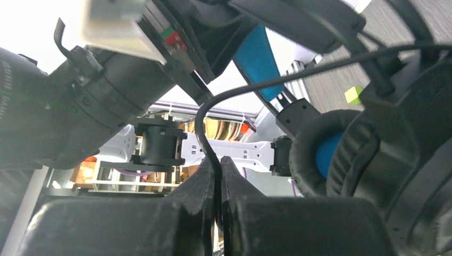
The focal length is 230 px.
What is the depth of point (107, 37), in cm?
9.1
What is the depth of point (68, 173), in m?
3.650
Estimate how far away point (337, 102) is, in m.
0.523
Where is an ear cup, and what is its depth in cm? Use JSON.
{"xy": [328, 124], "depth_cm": 21.7}
